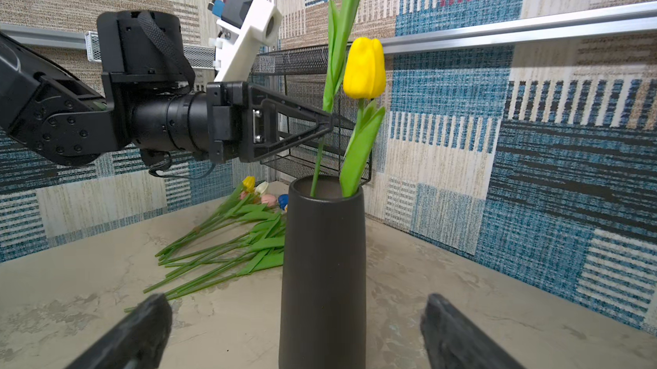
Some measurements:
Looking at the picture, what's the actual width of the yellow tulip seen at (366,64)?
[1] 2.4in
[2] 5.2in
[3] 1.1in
3
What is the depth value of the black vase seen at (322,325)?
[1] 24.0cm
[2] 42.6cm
1
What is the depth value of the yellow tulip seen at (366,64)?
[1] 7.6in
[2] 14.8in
1
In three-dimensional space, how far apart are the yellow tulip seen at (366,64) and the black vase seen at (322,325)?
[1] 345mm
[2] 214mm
2
